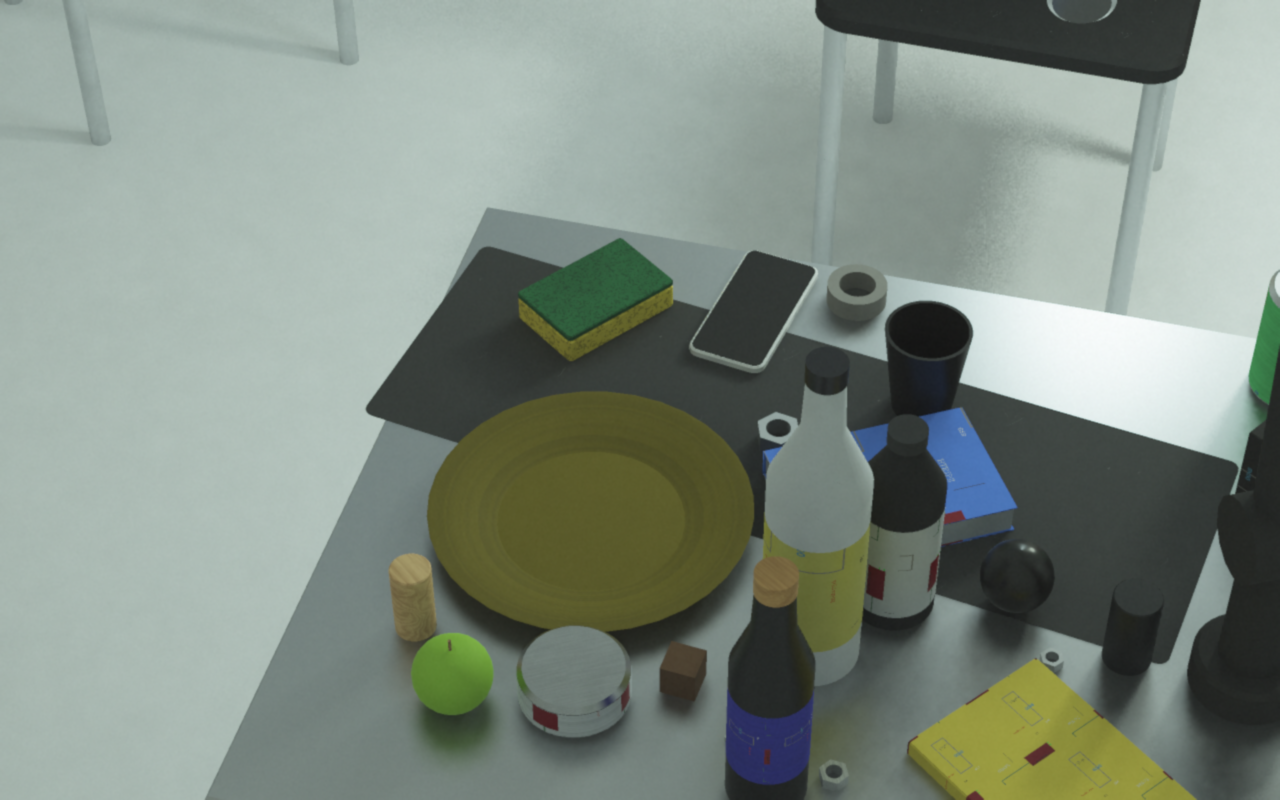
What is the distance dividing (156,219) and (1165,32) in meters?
1.365

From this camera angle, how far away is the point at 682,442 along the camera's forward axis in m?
2.033

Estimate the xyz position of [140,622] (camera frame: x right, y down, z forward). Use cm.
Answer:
(-57.5, 25.6, 287.8)

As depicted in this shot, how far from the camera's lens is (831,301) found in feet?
7.078

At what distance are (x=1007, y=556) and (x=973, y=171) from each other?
1.624 metres

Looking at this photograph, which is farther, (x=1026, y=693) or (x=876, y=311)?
(x=876, y=311)

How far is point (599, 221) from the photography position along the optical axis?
11.068 ft

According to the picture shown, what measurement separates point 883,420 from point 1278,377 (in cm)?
46.9

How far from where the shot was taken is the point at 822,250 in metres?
3.200

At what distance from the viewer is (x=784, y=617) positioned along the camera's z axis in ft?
5.432

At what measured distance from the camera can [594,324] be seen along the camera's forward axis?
6.923ft

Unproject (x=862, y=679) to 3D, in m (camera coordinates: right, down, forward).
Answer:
(0.167, 0.210, 1.876)

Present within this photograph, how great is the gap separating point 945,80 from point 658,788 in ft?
6.484

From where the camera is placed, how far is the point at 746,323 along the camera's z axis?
214.1 cm

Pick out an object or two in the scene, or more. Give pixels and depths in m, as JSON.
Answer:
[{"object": "can", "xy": [574, 681], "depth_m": 1.831}, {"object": "nut", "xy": [836, 769], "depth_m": 1.811}]

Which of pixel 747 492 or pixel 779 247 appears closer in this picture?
pixel 747 492

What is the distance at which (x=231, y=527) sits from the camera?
2.982 metres
